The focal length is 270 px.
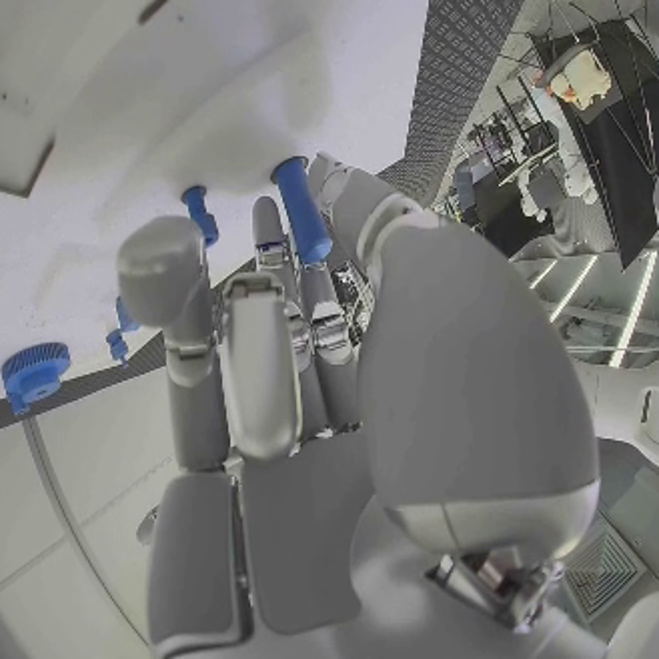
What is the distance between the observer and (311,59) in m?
0.077

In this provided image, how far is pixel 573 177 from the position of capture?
4.666ft

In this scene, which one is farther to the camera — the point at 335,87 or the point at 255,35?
the point at 335,87

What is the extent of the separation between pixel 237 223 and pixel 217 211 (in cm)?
2.6

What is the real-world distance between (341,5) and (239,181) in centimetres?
8.0

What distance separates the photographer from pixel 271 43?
64mm

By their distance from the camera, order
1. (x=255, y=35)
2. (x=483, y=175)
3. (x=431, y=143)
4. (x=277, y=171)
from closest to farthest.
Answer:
(x=255, y=35) < (x=277, y=171) < (x=431, y=143) < (x=483, y=175)

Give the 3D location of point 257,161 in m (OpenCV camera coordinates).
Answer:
(-0.036, -0.061, 0.115)

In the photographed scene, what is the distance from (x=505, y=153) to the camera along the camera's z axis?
1.560 m

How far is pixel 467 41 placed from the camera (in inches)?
3.88

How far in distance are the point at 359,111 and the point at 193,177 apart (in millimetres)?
87

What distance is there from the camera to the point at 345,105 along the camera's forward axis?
11.2 centimetres

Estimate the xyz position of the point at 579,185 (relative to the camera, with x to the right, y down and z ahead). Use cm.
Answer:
(202.9, -87.5, 141.9)

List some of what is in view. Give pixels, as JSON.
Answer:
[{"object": "blue peg", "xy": [301, 209]}]

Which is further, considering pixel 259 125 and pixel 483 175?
pixel 483 175

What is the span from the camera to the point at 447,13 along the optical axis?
77mm

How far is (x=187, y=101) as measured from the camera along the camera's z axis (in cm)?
6.5

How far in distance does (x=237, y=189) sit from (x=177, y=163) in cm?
4.3
